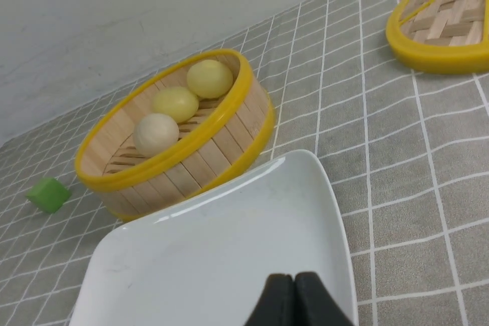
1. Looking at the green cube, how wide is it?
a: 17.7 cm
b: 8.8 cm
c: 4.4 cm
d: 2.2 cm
c
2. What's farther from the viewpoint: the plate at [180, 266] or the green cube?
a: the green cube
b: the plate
a
